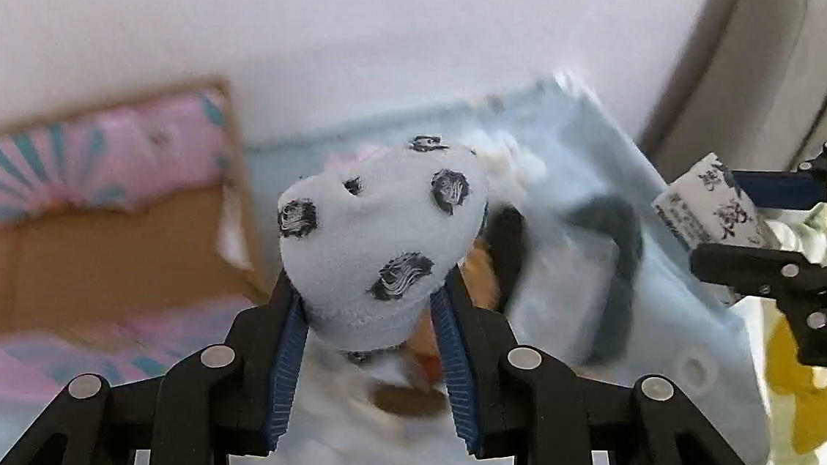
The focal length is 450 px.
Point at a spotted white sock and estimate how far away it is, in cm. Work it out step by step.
Position in the image: (373, 231)
Edges: (292, 282), (484, 211)
Span in pixels = √((484 − 292)² + (282 − 211)²) = 205 px
True span ≈ 4.7 cm
Distance = focal length × true span / span in pixels = 450 × 4.7 / 205 = 10.3 cm
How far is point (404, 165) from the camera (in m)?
0.099
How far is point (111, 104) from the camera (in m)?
0.270
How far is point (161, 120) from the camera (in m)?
0.289
